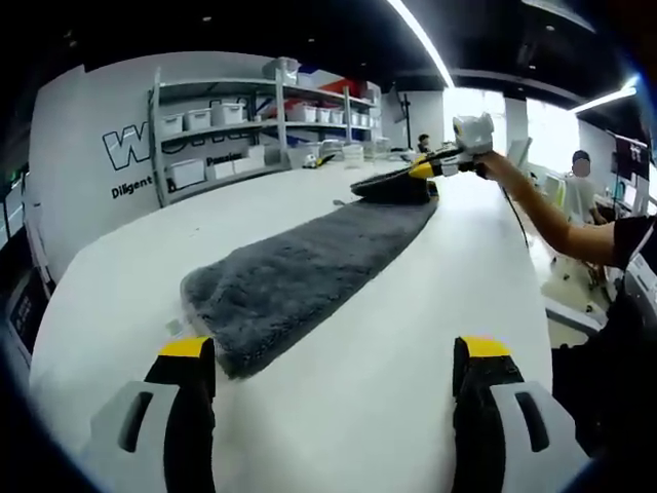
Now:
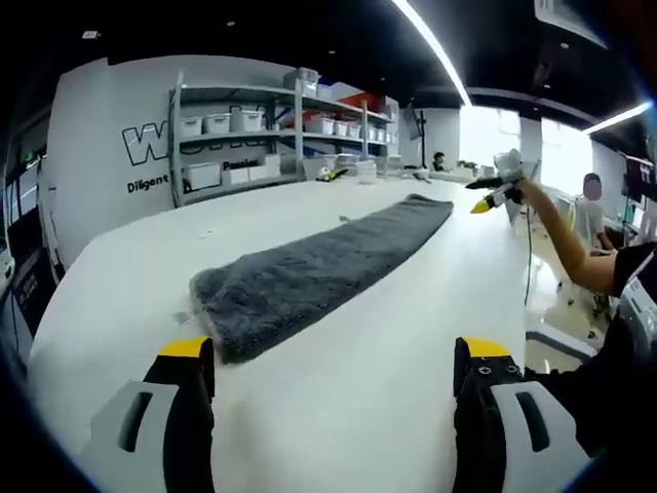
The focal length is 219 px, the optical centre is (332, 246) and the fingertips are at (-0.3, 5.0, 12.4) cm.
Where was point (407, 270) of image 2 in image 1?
[413, 253]
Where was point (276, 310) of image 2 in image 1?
[282, 309]
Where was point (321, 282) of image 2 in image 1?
[328, 272]
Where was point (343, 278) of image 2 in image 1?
[351, 265]
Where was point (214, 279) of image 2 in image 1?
[208, 278]
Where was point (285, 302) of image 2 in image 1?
[291, 298]
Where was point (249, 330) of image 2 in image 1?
[254, 335]
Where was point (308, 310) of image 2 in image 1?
[318, 305]
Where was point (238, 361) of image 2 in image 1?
[246, 374]
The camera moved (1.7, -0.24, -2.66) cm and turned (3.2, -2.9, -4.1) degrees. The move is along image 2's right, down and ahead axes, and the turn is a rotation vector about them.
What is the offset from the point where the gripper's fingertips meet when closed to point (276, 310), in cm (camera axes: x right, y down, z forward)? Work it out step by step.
Same point in image 1: (282, 309)
Lens distortion: small
Without the rotation = (282, 309) rotated by (-3.2, 2.9, 4.1) degrees = (288, 318)
Shift in x = 288 - 276 = 12 px
Pixels from centre = 288 - 332 = -44 px
Depth = (focal length * move right - pixels from centre * move ahead) / shift = (219 * 1.7 - (-44) * (-2.66)) / 12 = (372.3 - 117.04) / 12 = 255.26 / 12 = 21.3 cm
Right of the camera ~ -5.7 cm
Down from the camera ~ 6.6 cm
From the fingertips = (right, down, depth) - fingertips = (-5.7, 6.6, 21.3) - (-0.3, 5.0, 12.4) = (-5.4, 1.6, 8.9) cm
Would the fingertips close on that exact spot? no
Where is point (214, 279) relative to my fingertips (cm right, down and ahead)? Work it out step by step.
Same point in image 1: (208, 278)
Lens distortion: too large to triangulate
Depth ~ 24.2 cm
Right of the camera ~ -14.7 cm
Down from the camera ~ 4.1 cm
From the fingertips = (right, down, depth) - fingertips = (-14.7, 4.1, 24.2) - (-0.3, 5.0, 12.4) = (-14.4, -0.9, 11.8) cm
Would the fingertips close on that exact spot? no
